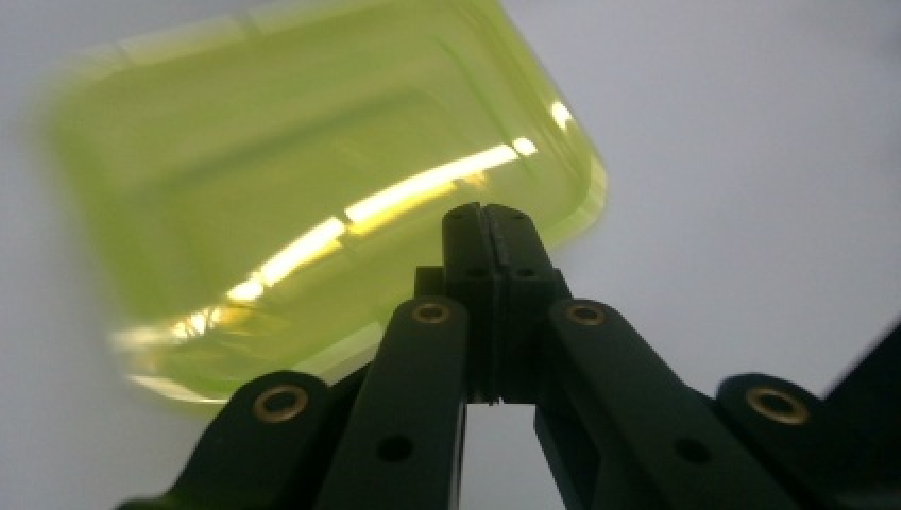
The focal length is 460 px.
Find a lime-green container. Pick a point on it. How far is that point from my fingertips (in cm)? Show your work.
Where the fingertips would meet: pixel (471, 235), depth ≈ 10.8 cm
Lime-green container: pixel (277, 137), depth ≈ 18.9 cm
Forward = object depth - fingertip depth = 18.9 - 10.8 = 8.1 cm
Right of the fingertips ≈ -7.6 cm
Down from the fingertips ≈ -4.4 cm
Distance = √(forward² + right² + down²) = √(8.1² + (-7.6)² + (-4.4)²) = 11.9 cm
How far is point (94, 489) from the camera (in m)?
0.139
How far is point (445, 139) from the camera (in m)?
0.207
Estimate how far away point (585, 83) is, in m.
0.236
